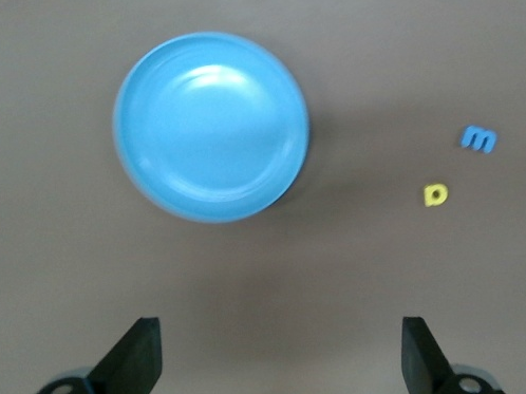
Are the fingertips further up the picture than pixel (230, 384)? yes
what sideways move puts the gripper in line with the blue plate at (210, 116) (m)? 0.095 m left
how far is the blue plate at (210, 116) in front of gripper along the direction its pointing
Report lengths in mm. about 282 mm
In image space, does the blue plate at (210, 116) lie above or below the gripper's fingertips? above
